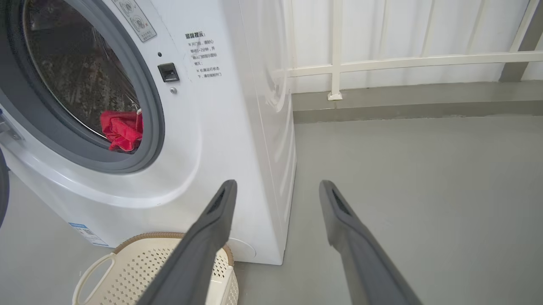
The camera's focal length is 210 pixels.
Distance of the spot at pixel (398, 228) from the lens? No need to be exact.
56cm
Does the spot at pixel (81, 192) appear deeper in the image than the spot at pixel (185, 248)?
yes
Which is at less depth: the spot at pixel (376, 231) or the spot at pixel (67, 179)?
the spot at pixel (67, 179)
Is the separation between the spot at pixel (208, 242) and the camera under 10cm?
yes
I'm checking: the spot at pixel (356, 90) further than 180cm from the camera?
no
